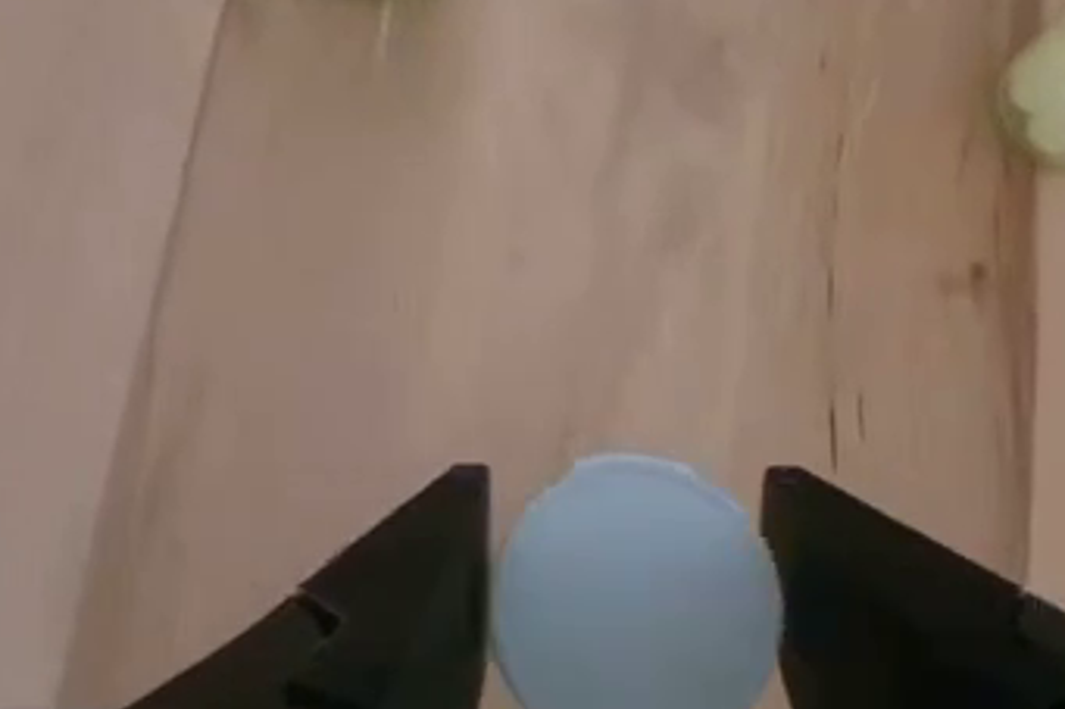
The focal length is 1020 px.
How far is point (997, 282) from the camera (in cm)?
16.7
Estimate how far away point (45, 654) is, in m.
0.150
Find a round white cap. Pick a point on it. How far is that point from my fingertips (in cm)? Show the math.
Where the fingertips would meet: at (641, 504), depth ≈ 10.9 cm
Round white cap: at (635, 610), depth ≈ 8.7 cm
Forward = object depth − fingertip depth = 8.7 − 10.9 = -2.2 cm
Right of the fingertips ≈ -0.3 cm
Down from the fingertips ≈ 0.6 cm
Straight-line distance = √(forward² + right² + down²) = √((-2.2)² + (-0.3)² + 0.6²) = 2.3 cm
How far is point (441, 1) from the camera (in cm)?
17.7
